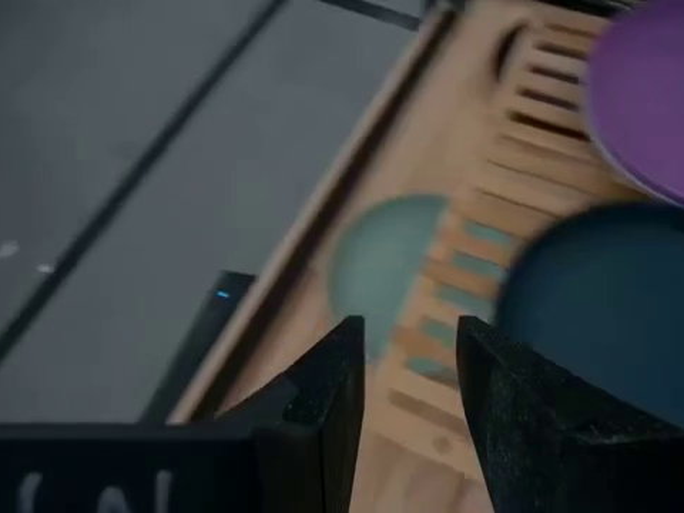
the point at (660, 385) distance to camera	26.7 cm
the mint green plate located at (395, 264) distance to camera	49.6 cm
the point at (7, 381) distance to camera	144.2 cm
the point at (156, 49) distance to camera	192.5 cm
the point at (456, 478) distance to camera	42.1 cm
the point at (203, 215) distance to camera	158.3 cm
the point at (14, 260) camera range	161.0 cm
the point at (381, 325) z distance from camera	47.0 cm
